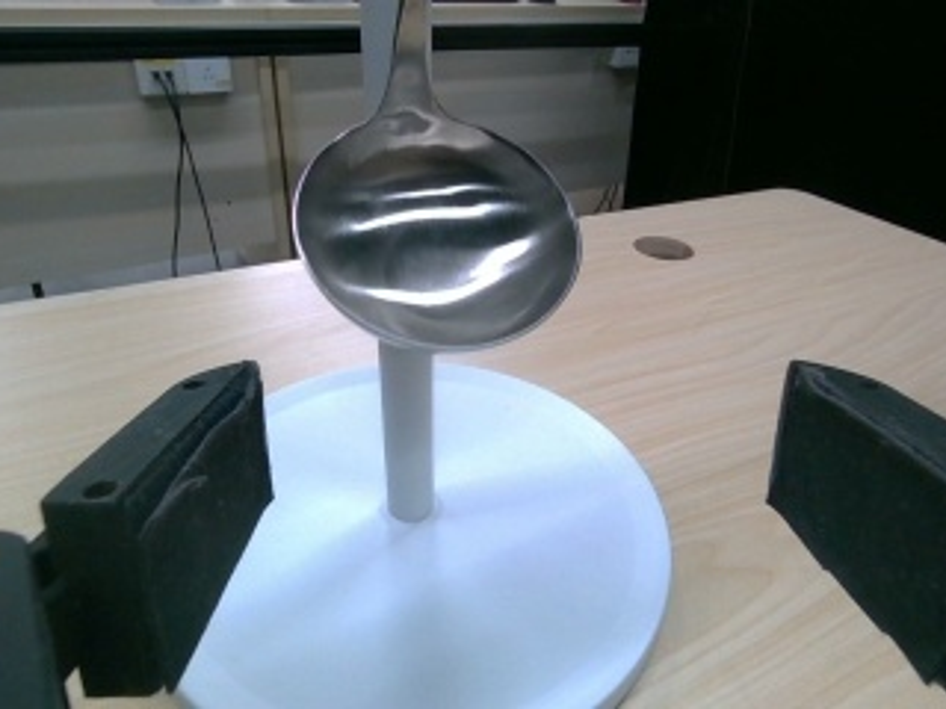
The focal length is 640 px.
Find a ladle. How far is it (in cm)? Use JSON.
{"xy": [433, 220], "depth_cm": 15.1}
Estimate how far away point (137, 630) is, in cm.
6.6
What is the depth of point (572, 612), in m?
0.226
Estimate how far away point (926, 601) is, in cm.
7.0
